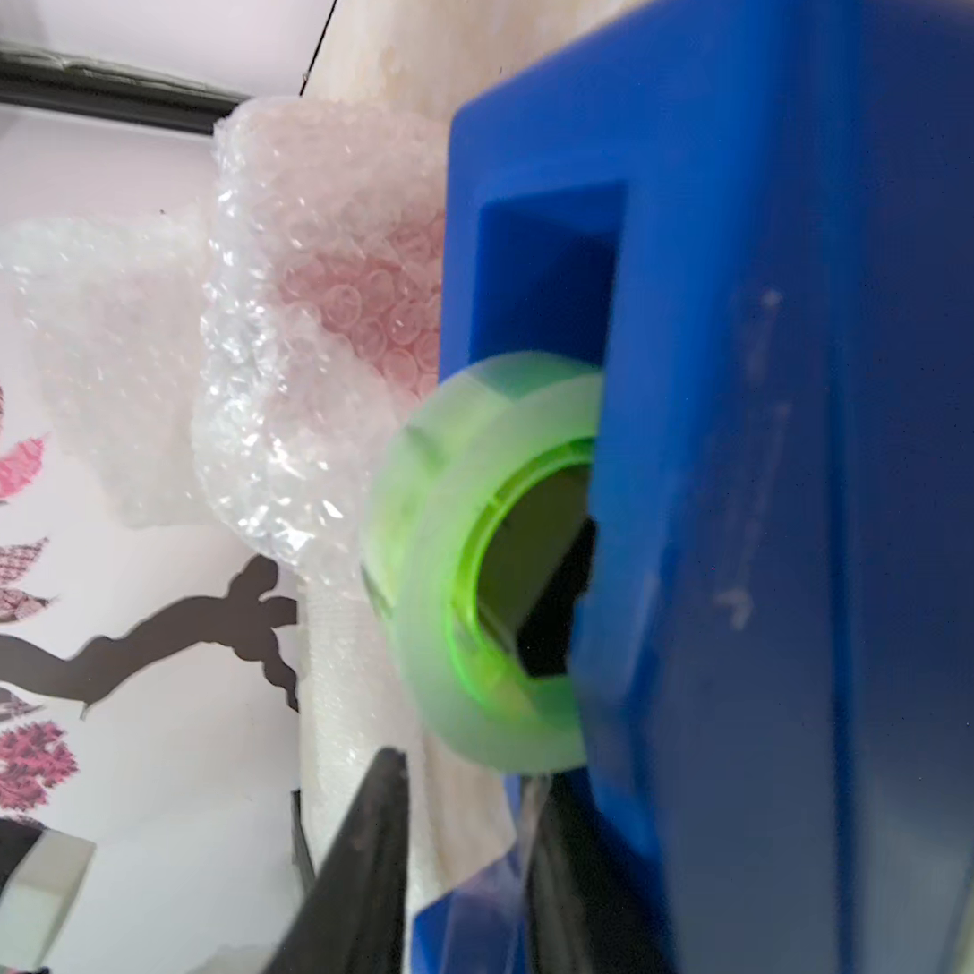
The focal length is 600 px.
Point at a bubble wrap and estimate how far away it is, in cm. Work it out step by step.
Location: (328, 224)
Edge pixels: (301, 572), (337, 104)
Size in pixels = √((337 − 301)² + (572 − 104)²) = 469 px
Physical size ≈ 11.0 cm
Distance from the camera = focal length × physical size / size in pixels = 600 × 11.0 / 469 = 14.1 cm
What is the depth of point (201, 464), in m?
0.14
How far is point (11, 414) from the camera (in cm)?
60.4
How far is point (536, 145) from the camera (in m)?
0.07
